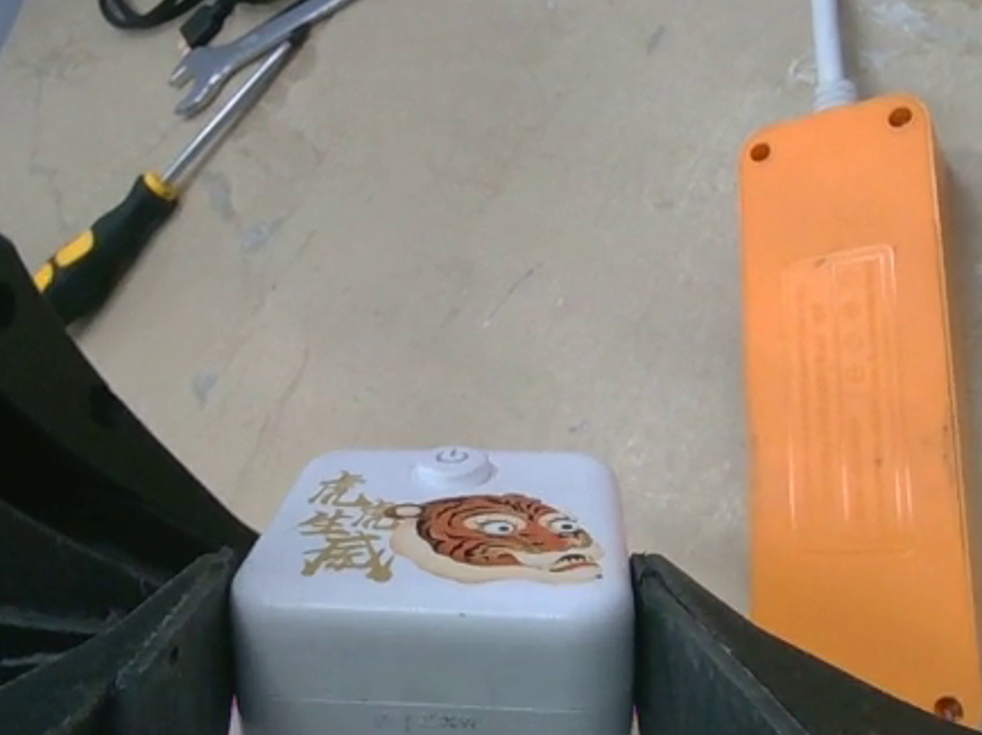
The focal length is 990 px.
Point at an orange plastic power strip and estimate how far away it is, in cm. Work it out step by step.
Position in the image: (860, 525)
Opposite edges: (751, 425), (959, 407)
Size in the image = √((959 − 751)² + (425 − 407)²) = 209 px
Physical size ≈ 4.8 cm
Depth = focal length × physical size ÷ size in the image = 990 × 4.8 ÷ 209 = 22.7 cm
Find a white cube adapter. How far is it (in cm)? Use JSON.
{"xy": [435, 580], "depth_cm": 13.1}
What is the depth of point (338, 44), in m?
0.434
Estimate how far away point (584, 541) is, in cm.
13.9
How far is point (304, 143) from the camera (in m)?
0.431
